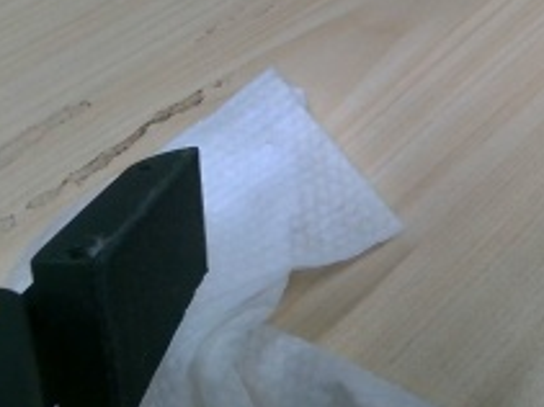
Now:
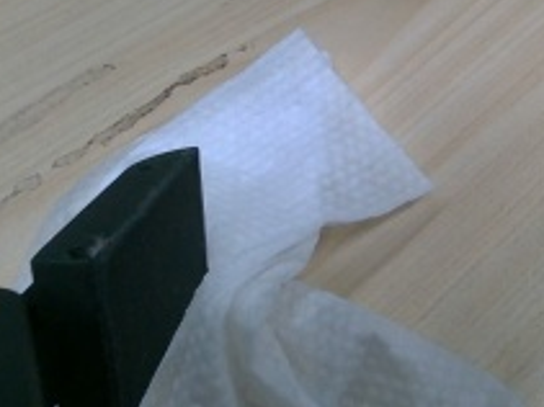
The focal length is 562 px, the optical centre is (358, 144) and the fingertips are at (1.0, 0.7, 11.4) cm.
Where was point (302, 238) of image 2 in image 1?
[271, 283]
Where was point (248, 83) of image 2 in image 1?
[220, 123]
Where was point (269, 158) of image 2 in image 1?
[240, 200]
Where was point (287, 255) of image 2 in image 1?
[255, 301]
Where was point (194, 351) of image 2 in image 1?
[158, 403]
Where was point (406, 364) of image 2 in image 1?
out of view
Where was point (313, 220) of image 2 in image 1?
[282, 264]
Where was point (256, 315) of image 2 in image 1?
[221, 365]
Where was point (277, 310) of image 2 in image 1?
[245, 357]
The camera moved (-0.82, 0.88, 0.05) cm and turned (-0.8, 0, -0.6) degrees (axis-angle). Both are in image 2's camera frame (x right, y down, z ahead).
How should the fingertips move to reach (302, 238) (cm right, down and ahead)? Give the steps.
Match in image 1: (271, 283)
Lens distortion: small
Corrected for the turn = (271, 283) rotated by (0.8, 0, 0.6) degrees = (270, 274)
Parallax in y = 274 − 238 = 36 px
Pixels from centre = 274 − 144 = 130 px
Depth = (focal length × move down − pixels from centre × move ahead) / parallax = (562 × 0.88 − 130 × 0.05) / 36 = (494.56 − 6.5) / 36 = 488.06 / 36 = 13.6 cm
Right of the camera = (x − centre x) × depth / focal length = (302 − 358) × 13.6 / 562 = -1.4 cm
Down from the camera = (y − centre y) × depth / focal length = (238 − 144) × 13.6 / 562 = 2.3 cm
From the fingertips = (right, down, depth) − fingertips = (-1.4, 2.3, 13.6) − (1.0, 0.7, 11.4) = (-2.4, 1.6, 2.2) cm
Would the fingertips close on that exact spot? no
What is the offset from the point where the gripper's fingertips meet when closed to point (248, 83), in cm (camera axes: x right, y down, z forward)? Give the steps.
Match in image 1: (220, 123)
Lens distortion: small
Corrected for the turn = (220, 123) rotated by (0.8, 0, 0.6) degrees = (220, 114)
Parallax in y = 114 − 83 = 31 px
Pixels from centre = 114 − 144 = -30 px
Depth = (focal length × move down − pixels from centre × move ahead) / parallax = (562 × 0.88 − (-30) × 0.05) / 31 = (494.56 − (-1.5)) / 31 = 496.06 / 31 = 16.0 cm
Right of the camera = (x − centre x) × depth / focal length = (248 − 358) × 16.0 / 562 = -3.1 cm
Down from the camera = (y − centre y) × depth / focal length = (83 − 144) × 16.0 / 562 = -1.7 cm
From the fingertips = (right, down, depth) − fingertips = (-3.1, -1.7, 16.0) − (1.0, 0.7, 11.4) = (-4.1, -2.4, 4.6) cm
Would the fingertips close on that exact spot? no
